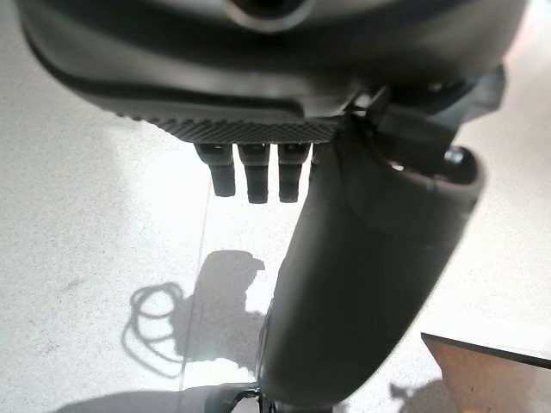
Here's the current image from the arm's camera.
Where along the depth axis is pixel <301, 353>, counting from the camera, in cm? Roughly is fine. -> about 8 centimeters
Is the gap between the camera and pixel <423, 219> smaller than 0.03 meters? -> no
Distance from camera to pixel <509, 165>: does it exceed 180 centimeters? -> no
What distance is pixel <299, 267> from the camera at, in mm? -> about 78 millimeters
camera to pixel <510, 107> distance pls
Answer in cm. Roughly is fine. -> about 86 centimeters
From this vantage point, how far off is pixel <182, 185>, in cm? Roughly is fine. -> about 53 centimeters
